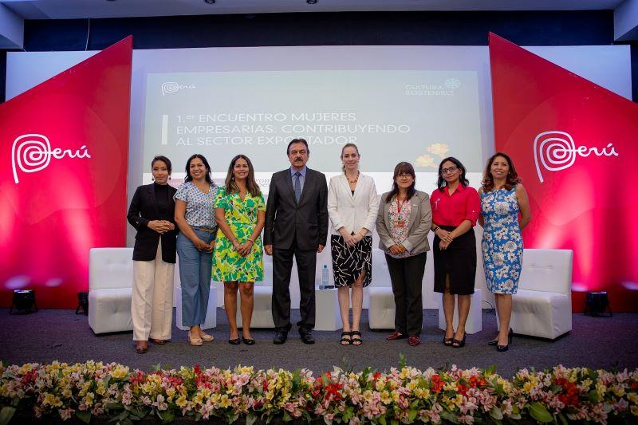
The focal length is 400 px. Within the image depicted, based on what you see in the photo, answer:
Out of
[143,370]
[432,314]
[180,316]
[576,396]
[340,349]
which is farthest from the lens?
[432,314]

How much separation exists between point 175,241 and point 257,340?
42.2 inches

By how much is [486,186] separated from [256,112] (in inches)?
119

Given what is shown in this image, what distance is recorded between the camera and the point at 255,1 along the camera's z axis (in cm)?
525

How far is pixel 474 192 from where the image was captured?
3088 millimetres

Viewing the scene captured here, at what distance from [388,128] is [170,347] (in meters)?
3.50

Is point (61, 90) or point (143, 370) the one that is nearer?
point (143, 370)

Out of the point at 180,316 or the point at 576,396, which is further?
the point at 180,316

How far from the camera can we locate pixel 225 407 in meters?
1.67

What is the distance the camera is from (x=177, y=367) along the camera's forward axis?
2607 millimetres

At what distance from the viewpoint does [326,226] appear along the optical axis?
3.32m

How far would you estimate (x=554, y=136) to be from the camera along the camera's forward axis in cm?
490

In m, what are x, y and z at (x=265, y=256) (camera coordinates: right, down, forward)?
(-0.66, 0.54, 4.96)

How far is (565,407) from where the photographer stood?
1644mm

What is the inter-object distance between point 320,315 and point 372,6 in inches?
162

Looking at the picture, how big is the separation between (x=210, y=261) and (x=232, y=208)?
502 mm

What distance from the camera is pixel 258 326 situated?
385 cm

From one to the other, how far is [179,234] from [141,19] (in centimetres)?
400

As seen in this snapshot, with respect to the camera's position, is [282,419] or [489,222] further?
[489,222]

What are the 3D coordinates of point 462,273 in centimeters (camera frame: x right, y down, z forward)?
(110, 46, 309)

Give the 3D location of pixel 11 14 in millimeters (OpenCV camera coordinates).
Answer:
(-4195, -2699, 5492)

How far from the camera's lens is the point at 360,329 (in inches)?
154

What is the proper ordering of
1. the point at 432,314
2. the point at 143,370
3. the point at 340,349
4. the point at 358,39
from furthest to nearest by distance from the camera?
1. the point at 358,39
2. the point at 432,314
3. the point at 340,349
4. the point at 143,370
